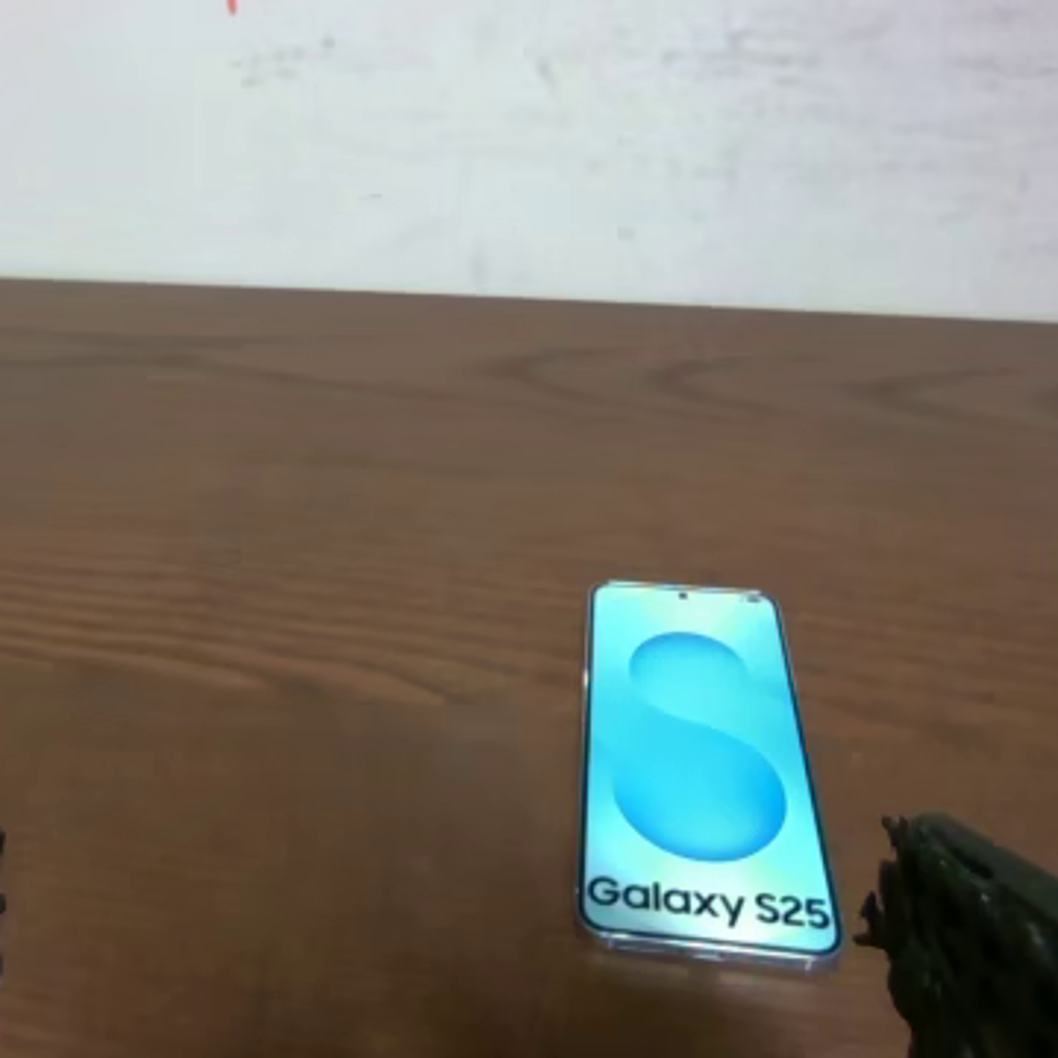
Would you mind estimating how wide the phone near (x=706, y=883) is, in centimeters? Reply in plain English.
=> To grasp the phone near (x=706, y=883), the gripper must open about 6.9 cm.
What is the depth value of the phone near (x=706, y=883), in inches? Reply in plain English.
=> The camera sees the phone near (x=706, y=883) at a depth of 10.3 in.
